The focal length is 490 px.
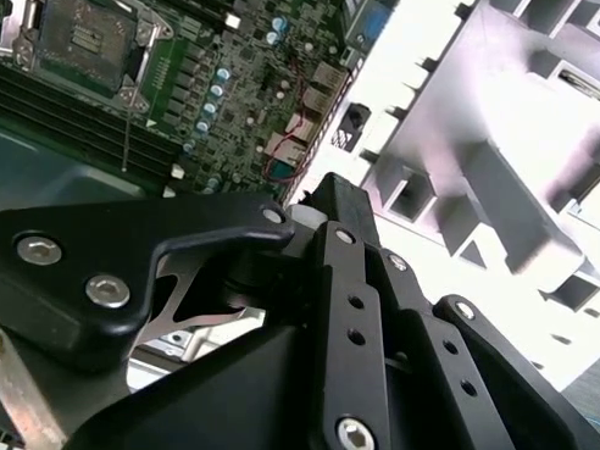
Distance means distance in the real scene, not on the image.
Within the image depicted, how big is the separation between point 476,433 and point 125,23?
0.326 meters

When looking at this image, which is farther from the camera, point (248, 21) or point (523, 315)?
point (523, 315)

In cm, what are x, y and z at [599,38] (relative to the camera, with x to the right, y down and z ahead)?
(19.3, -12.1, 31.1)

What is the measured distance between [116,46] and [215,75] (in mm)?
67

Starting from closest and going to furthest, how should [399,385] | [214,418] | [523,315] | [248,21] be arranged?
1. [214,418]
2. [399,385]
3. [248,21]
4. [523,315]

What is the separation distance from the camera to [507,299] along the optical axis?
44.6 cm

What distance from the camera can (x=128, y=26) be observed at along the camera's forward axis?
1.041ft

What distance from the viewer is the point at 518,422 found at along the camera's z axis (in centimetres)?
9.2

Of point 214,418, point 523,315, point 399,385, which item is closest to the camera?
point 214,418

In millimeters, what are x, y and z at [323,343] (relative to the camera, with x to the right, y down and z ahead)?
(4, 19, 78)

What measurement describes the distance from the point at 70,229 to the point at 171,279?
2.3 cm

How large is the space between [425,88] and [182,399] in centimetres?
32.5

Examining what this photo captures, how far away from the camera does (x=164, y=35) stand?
320mm

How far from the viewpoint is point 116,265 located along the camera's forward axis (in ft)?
0.257

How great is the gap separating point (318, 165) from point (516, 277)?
0.441 ft

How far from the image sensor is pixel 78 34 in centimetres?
32.1

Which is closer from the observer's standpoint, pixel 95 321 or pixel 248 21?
pixel 95 321

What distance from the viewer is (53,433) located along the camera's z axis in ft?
0.206

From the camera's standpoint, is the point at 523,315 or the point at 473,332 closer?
the point at 473,332

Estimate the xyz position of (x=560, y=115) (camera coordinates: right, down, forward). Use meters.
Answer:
(0.190, -0.080, 0.351)

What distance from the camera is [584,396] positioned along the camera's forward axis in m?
1.668

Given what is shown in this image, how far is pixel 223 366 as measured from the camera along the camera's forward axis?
72mm

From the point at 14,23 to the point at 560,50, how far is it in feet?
1.186
